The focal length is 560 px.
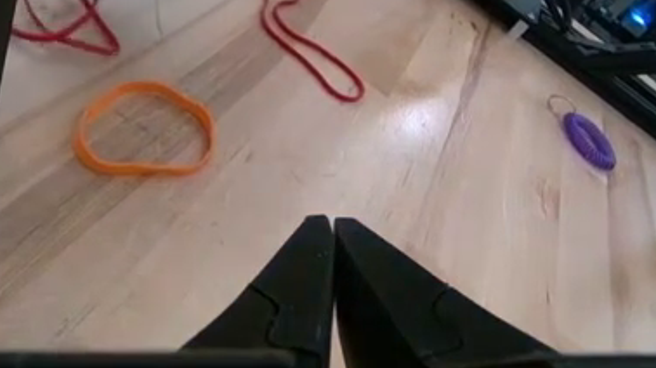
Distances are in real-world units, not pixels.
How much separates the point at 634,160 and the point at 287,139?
14.87 inches

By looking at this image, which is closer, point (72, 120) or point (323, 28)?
point (72, 120)

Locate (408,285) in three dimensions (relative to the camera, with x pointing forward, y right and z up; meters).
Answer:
(0.077, 0.011, -0.013)

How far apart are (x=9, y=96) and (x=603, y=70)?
54.4 cm

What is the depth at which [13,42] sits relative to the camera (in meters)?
0.228

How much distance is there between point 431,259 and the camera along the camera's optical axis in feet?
0.948

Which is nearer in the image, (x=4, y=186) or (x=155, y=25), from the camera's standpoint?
(x=4, y=186)

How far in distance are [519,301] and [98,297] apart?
0.708 ft

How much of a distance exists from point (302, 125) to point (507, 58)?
0.293 metres

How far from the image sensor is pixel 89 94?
0.768 feet

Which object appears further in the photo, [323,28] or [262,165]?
[323,28]

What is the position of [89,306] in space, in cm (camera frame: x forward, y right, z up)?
(18.1, -7.9, -4.0)

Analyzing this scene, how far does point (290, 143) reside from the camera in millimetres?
286

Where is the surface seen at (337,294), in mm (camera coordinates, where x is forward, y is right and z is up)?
(90, 1, -17)

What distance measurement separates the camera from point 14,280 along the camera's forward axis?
0.567 feet

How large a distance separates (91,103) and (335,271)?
0.183m

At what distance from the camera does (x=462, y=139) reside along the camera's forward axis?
0.379 meters

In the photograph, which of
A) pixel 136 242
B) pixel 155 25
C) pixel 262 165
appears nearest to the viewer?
pixel 136 242

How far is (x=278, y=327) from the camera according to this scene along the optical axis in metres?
0.065

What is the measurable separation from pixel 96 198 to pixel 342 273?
0.148 m

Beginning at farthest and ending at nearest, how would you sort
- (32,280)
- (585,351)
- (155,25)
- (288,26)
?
(288,26), (585,351), (155,25), (32,280)

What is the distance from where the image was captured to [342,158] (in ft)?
0.986

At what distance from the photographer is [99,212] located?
0.667ft
